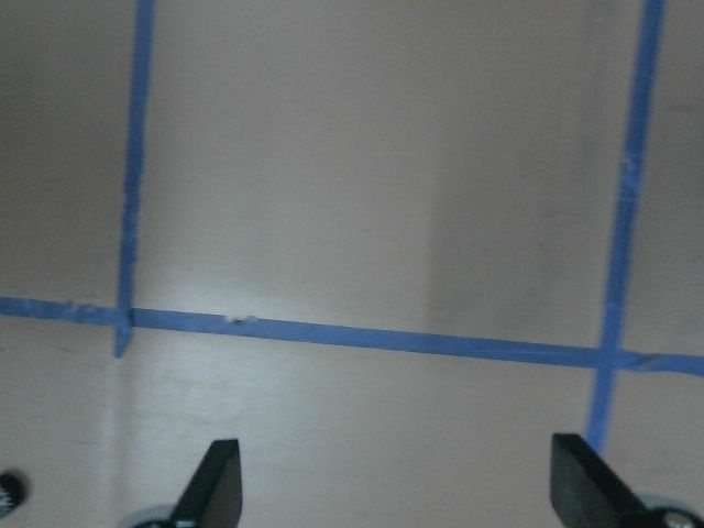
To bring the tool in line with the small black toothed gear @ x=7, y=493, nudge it left.
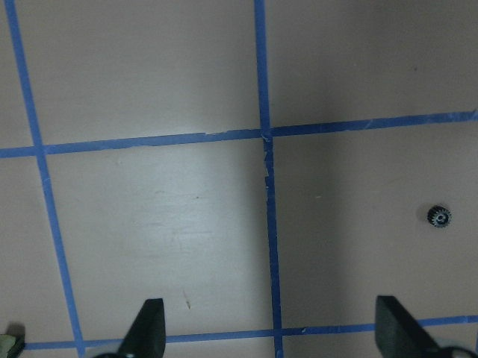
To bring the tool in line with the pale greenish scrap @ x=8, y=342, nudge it left.
